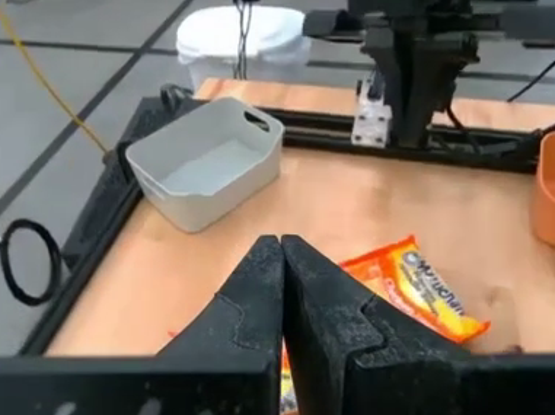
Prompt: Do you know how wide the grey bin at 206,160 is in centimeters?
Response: 20.7

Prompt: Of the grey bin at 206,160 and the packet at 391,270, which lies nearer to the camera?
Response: packet

